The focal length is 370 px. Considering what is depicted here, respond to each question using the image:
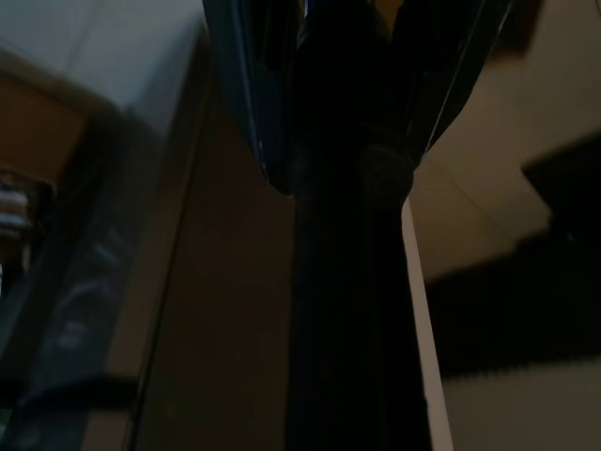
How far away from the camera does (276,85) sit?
6.3 centimetres

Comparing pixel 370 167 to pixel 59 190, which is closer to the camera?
pixel 370 167

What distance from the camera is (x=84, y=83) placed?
94.3 centimetres

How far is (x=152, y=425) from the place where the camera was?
44.2cm

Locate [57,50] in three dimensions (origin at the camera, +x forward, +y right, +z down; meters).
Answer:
(0.879, -0.578, -0.429)

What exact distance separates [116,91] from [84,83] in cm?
8.0

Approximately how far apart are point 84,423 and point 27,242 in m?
0.822

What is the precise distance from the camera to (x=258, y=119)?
0.223 ft

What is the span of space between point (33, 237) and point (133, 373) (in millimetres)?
784

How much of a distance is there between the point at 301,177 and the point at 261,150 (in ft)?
0.051

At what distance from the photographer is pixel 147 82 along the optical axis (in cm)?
92.9

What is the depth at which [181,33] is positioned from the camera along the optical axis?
837mm

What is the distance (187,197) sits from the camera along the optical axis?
0.589 metres

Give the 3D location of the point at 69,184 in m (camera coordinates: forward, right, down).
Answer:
(0.969, -0.608, -0.120)

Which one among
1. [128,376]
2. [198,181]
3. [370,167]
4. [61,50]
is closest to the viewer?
[370,167]

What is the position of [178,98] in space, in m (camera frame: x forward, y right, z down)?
(0.651, -0.214, -0.232)

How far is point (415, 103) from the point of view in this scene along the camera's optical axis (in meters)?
0.070

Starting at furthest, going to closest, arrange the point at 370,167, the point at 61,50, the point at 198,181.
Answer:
the point at 61,50 → the point at 198,181 → the point at 370,167

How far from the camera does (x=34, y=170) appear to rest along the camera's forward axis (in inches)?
34.65

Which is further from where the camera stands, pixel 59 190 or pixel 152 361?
pixel 59 190

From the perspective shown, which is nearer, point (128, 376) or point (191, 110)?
point (128, 376)

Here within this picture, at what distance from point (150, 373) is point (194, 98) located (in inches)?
18.30
